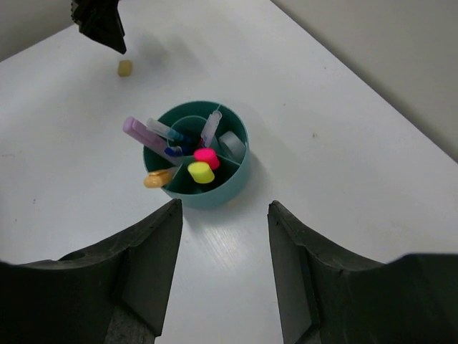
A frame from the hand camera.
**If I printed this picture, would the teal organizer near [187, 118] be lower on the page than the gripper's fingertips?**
no

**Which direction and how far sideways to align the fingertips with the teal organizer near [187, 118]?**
6.1cm to the left

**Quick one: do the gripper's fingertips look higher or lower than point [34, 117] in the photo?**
lower

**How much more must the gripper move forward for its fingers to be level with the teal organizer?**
around 21.7cm

